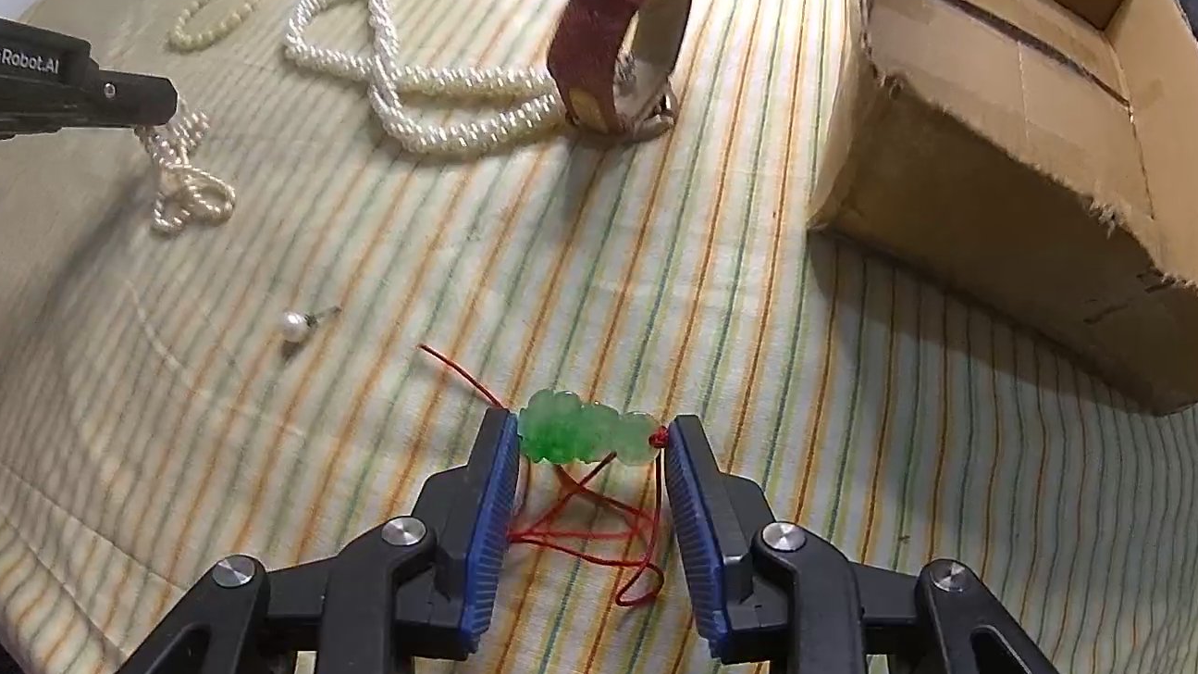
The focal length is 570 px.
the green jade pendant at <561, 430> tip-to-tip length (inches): 1.1
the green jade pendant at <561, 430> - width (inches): 0.5
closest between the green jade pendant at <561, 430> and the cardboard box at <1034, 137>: green jade pendant
